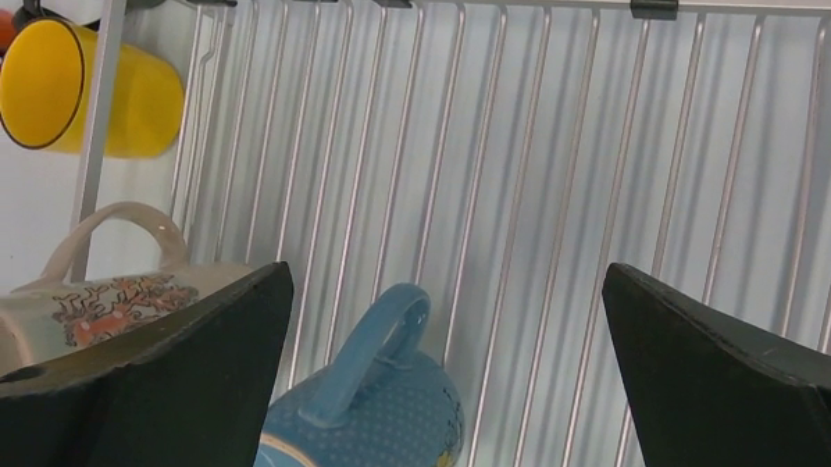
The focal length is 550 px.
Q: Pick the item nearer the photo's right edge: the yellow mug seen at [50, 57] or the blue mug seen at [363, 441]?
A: The blue mug.
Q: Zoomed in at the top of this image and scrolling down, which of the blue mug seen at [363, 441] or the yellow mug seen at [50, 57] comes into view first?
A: The yellow mug.
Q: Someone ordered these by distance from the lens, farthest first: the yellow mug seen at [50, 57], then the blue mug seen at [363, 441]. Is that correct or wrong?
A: Correct.
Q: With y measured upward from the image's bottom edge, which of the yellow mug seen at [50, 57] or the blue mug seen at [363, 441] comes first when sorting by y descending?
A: The yellow mug.
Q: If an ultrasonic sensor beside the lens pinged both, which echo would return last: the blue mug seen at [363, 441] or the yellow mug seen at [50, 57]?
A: The yellow mug.
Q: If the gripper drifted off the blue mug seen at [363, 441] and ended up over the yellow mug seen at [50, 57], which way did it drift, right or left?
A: Left.
